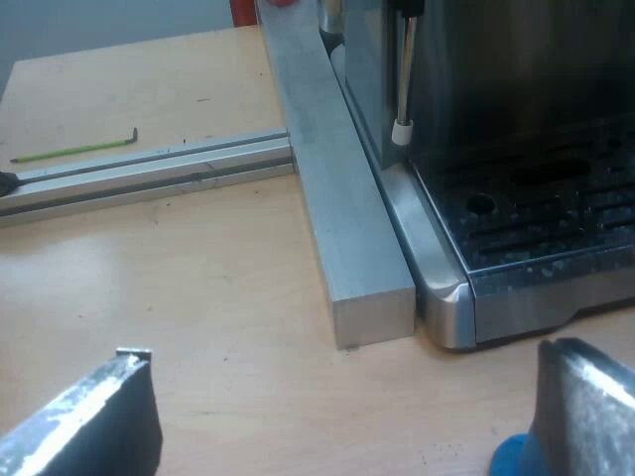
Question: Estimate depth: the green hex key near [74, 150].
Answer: 55 centimeters

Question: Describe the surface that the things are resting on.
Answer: A light wooden tabletop

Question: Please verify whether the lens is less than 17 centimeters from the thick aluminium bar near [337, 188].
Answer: No

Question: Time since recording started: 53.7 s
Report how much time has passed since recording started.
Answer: 53.7 seconds have passed since recording started.

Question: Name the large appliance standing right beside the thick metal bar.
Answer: An espresso machine

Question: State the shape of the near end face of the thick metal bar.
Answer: Roughly square

